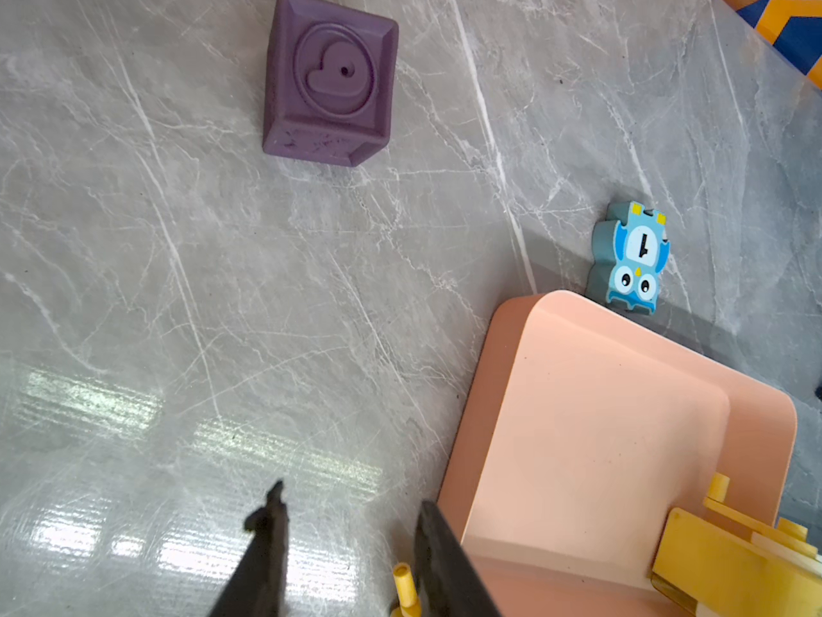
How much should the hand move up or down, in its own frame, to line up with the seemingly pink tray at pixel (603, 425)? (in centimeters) 14.6 centimeters down
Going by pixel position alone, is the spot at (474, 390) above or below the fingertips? above
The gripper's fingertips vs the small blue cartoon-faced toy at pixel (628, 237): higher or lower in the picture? lower
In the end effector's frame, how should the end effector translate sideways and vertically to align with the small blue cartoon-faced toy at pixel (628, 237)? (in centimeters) 18.9 centimeters to the right, 2.2 centimeters down
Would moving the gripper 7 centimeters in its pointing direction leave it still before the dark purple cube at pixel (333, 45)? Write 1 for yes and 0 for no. 1
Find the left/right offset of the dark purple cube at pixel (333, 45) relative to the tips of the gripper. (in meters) 0.011 meters to the left
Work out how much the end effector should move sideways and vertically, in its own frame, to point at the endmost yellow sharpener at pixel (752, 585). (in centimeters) 26.4 centimeters to the right, 21.1 centimeters down
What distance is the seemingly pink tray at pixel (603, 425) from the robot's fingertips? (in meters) 0.294 meters
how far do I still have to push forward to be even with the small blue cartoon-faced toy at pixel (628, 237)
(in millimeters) 218 millimeters
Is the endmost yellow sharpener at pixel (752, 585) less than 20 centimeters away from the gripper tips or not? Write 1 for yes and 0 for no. 0
